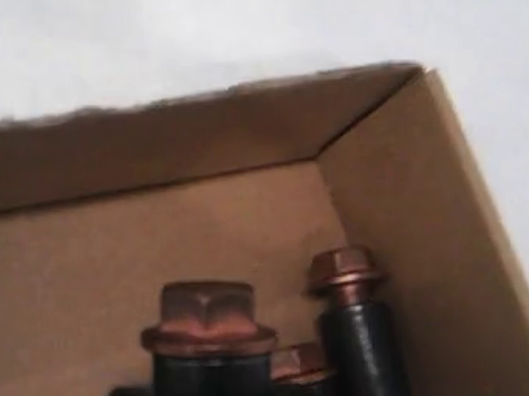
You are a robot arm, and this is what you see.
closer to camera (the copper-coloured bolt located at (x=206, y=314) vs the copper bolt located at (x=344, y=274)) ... copper-coloured bolt
